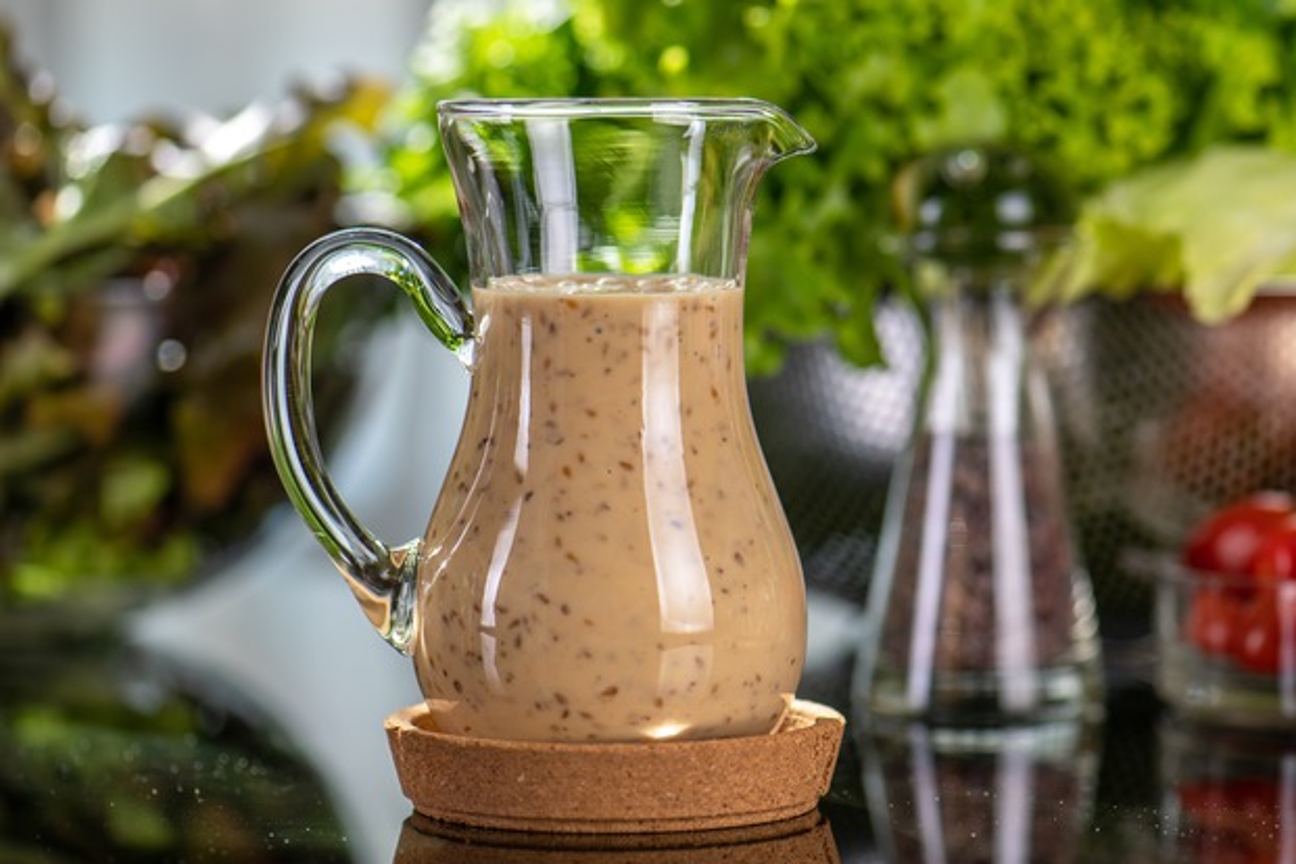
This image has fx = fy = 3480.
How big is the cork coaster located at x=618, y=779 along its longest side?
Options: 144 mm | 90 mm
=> 90 mm
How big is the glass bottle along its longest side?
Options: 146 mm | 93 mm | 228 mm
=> 146 mm
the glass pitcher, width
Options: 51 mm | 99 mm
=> 99 mm
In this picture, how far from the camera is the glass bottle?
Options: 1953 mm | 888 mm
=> 888 mm
